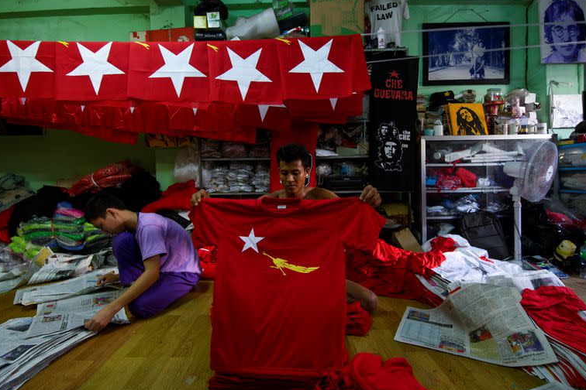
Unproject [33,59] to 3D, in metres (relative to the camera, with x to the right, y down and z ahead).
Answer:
(-2.11, -1.10, 2.44)

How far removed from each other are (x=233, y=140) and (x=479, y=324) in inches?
97.6

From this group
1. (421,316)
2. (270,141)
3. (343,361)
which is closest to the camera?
(343,361)

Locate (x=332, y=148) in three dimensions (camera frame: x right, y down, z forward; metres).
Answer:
(0.43, -0.51, 3.33)

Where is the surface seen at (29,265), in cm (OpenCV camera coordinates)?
(-251, 68, 285)

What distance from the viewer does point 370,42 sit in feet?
10.5

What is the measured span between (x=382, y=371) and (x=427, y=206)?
2804mm

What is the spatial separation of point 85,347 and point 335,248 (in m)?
1.47

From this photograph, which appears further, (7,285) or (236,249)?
(7,285)

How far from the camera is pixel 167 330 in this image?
1817 mm

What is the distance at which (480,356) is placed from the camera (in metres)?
1.46

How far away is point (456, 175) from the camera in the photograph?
332 centimetres

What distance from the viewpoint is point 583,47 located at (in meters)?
3.45

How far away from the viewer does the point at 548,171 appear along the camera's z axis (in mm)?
2416

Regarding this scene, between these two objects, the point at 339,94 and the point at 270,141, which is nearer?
the point at 339,94

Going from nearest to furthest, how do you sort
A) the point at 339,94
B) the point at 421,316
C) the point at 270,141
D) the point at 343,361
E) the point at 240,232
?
the point at 343,361
the point at 240,232
the point at 421,316
the point at 339,94
the point at 270,141

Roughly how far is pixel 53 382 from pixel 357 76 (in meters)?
2.64

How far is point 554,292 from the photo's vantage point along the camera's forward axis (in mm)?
1723

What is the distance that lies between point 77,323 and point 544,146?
3.49 meters

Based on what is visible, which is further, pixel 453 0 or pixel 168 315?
pixel 453 0

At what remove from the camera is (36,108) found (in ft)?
9.07

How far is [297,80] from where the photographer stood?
2.40m

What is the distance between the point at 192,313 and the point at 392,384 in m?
1.56
